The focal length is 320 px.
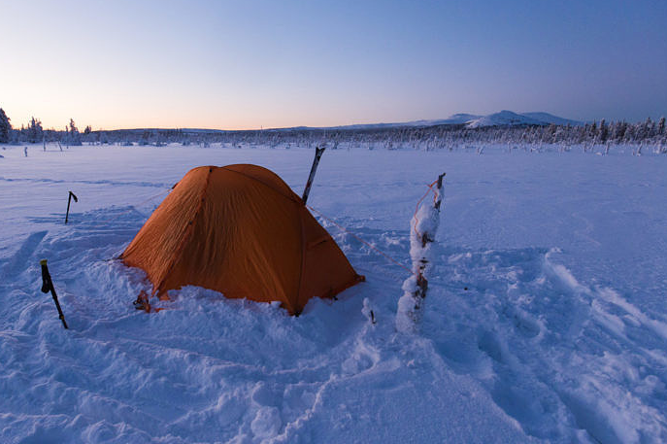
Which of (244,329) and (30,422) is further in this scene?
(244,329)

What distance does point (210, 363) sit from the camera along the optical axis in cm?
308

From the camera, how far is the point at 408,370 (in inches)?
124

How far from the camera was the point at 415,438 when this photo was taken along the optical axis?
97.5 inches

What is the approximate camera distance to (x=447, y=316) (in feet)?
13.8

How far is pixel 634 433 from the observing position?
105 inches

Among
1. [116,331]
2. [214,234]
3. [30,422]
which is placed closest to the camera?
[30,422]

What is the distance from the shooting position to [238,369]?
3066 millimetres

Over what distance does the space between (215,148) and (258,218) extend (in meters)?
46.2

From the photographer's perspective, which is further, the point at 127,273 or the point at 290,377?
the point at 127,273

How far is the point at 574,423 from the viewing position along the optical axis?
9.03 feet

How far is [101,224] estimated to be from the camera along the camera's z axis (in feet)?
23.0

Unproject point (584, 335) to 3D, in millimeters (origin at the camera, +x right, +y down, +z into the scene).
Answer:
(2876, 1304, 3915)

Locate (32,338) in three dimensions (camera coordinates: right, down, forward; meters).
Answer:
(-3.12, 1.21, 3.15)

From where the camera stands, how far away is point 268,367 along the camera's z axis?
3164 millimetres

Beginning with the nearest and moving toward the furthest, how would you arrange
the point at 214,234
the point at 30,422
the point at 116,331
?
the point at 30,422 < the point at 116,331 < the point at 214,234

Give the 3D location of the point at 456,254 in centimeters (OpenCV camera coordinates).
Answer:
(231, 60, 626)

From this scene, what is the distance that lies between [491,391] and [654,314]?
9.35 feet

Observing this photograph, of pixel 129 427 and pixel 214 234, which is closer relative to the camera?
pixel 129 427

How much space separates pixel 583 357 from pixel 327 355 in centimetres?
267

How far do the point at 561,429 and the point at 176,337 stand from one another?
11.9 ft

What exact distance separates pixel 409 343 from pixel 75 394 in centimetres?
312

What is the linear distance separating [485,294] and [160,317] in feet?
14.3
